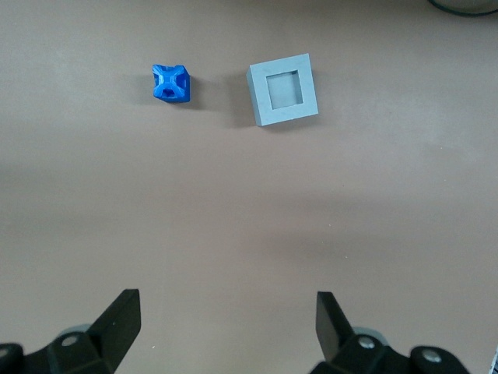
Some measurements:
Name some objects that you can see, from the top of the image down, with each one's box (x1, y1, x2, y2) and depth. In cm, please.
1. light blue square block: [247, 54, 318, 126], 46.5 cm
2. blue plastic cube: [153, 65, 191, 103], 42.6 cm

